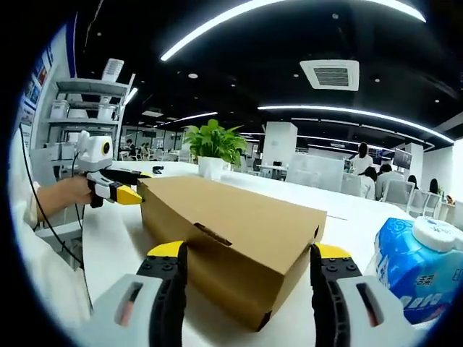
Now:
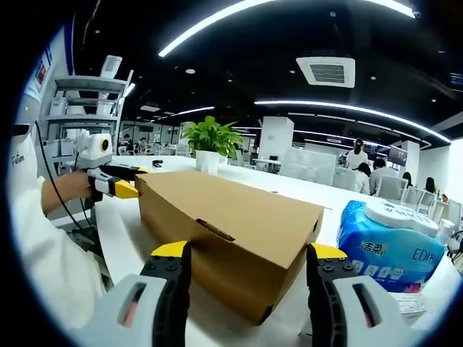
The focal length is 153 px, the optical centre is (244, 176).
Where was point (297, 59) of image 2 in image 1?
[301, 63]
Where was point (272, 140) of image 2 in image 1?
[275, 146]
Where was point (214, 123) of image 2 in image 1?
[217, 127]
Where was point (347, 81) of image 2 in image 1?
[351, 84]
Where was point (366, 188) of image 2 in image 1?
[371, 192]
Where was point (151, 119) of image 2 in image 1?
[154, 125]
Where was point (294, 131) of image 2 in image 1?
[298, 137]
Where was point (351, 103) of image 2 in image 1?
[355, 107]
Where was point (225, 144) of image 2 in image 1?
[229, 149]
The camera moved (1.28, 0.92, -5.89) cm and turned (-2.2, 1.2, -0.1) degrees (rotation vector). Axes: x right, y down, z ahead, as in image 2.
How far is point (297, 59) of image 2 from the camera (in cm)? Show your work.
Same point in image 1: (301, 63)
Lens distortion: too large to triangulate
Estimated depth ≈ 175.2 cm
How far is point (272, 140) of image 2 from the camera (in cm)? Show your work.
Same point in image 1: (275, 146)
Lens distortion: small
With the camera's turn undone = (275, 146) rotated by (2.2, -1.2, 0.1) degrees = (272, 140)
Disparity in x = 272 - 272 = 0 px, too small to triangulate
Estimated depth ≈ 562.1 cm
